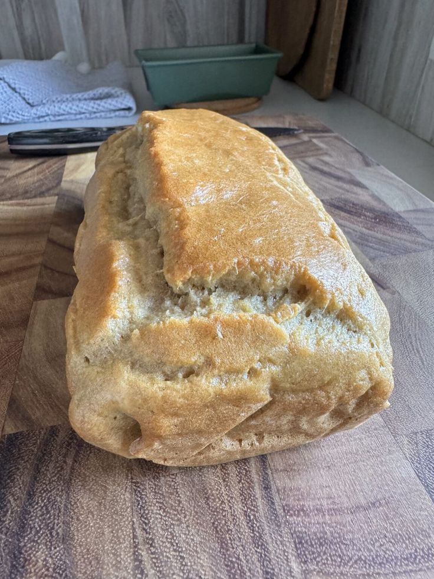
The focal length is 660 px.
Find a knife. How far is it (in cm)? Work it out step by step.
Position in the image: (85, 140)
Opposite edges: (7, 142), (300, 130)
Span in the image = √((300 - 7)² + (142 - 130)²) = 293 px
True span ≈ 20.3 cm
Depth = focal length × true span / span in the image = 660 × 20.3 / 293 = 45.7 cm
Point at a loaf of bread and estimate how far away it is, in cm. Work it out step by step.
Position in the image: (216, 301)
Opposite edges: (142, 115), (278, 449)
Span in the image = √((278 - 142)² + (449 - 115)²) = 361 px
True span ≈ 15.9 cm
Depth = focal length × true span / span in the image = 660 × 15.9 / 361 = 29.1 cm
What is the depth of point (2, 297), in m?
0.360
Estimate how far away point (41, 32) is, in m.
0.647
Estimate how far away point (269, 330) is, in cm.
28.4
